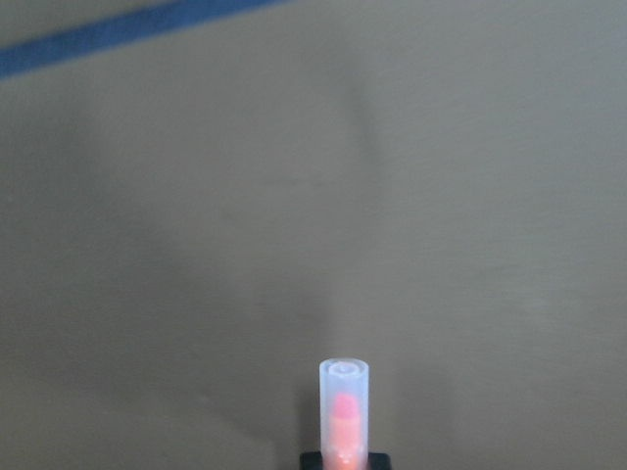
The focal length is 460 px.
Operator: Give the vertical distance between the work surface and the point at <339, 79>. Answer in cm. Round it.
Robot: 0
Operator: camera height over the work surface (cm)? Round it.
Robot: 14
